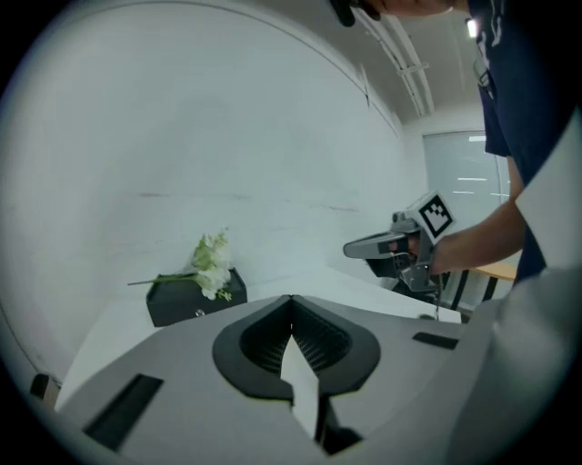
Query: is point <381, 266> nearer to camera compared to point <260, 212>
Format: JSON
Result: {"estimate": true}
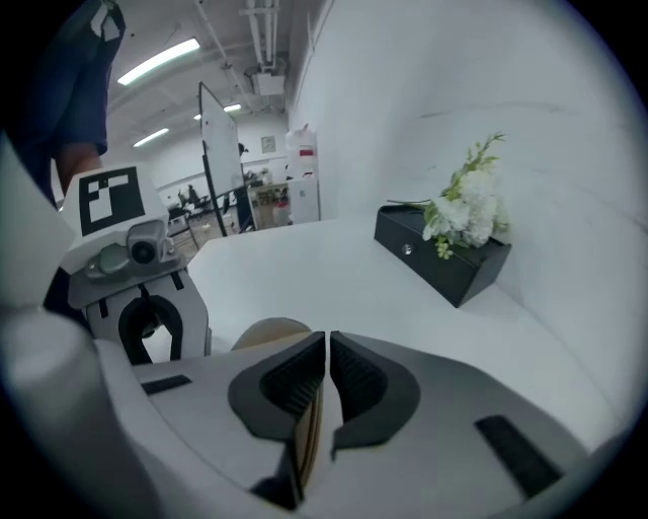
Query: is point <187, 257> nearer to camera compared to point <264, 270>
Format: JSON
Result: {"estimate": false}
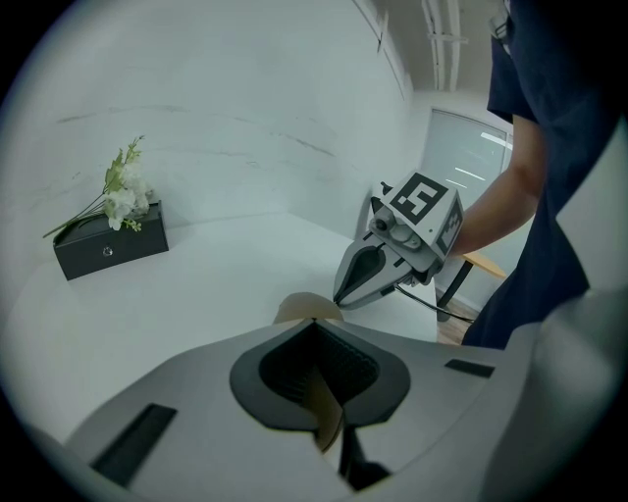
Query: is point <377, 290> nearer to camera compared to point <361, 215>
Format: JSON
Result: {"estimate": true}
